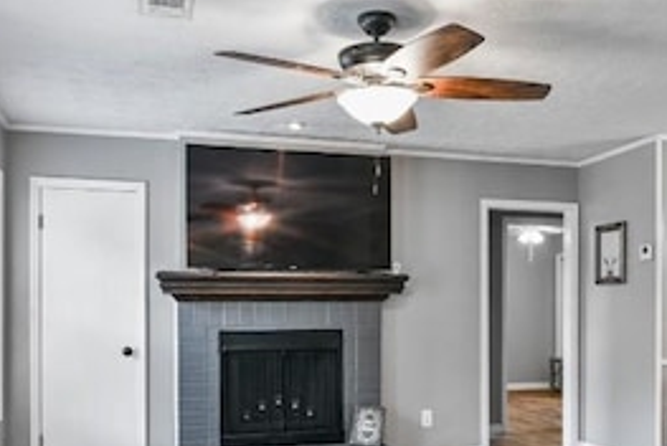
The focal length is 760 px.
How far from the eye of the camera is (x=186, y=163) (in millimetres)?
5565

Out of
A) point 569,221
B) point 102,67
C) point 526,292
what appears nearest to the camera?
point 102,67

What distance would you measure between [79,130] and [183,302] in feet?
4.46

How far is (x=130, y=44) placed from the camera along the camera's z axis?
150 inches

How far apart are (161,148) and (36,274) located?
1.21 m

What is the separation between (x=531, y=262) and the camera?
1106 centimetres

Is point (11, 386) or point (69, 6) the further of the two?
point (11, 386)

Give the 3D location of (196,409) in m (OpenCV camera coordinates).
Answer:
(-0.96, 1.33, 5.33)

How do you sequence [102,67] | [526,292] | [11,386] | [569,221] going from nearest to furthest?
1. [102,67]
2. [11,386]
3. [569,221]
4. [526,292]

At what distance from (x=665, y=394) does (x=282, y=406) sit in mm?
2826

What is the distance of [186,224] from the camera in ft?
18.1

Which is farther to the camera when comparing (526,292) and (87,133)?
(526,292)

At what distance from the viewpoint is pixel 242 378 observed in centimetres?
546

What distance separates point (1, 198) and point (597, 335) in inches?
179

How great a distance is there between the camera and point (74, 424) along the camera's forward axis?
525cm

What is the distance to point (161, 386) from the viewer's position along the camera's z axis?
5427 millimetres

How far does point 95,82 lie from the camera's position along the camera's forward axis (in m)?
4.42

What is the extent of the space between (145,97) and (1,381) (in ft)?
6.76

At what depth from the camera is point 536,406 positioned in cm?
888

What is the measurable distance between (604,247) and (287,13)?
12.3 ft

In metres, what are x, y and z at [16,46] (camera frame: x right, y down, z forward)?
(-1.48, -0.80, 3.90)

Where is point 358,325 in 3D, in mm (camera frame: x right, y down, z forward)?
(202, 798, 5731)

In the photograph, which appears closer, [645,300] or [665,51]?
[665,51]
